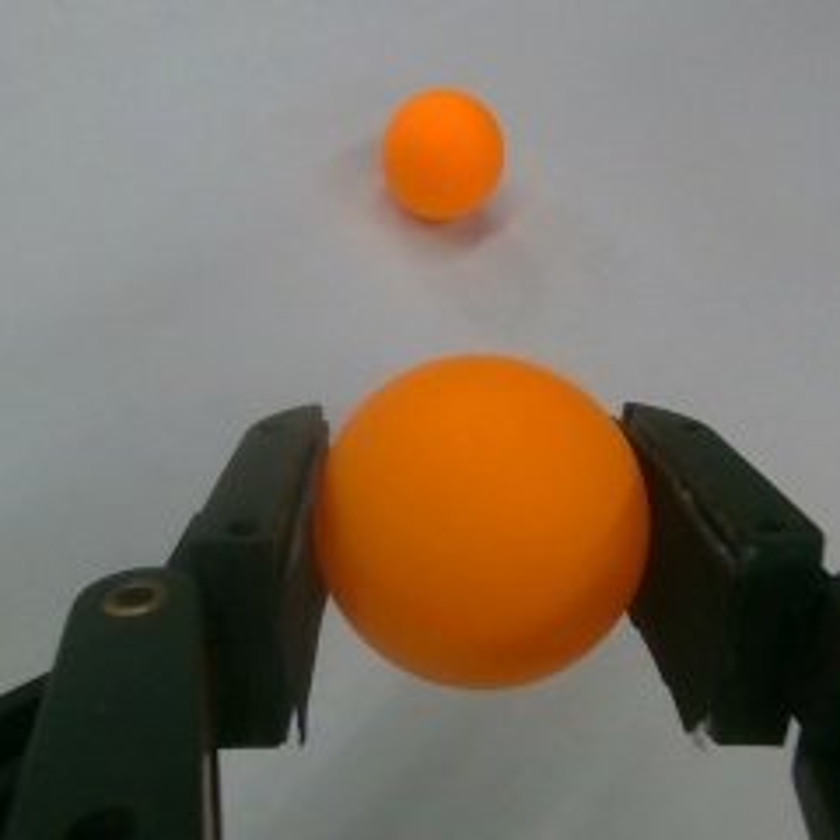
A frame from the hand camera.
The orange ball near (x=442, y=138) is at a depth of 229 millimetres.
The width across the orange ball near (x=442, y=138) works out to 37 millimetres.
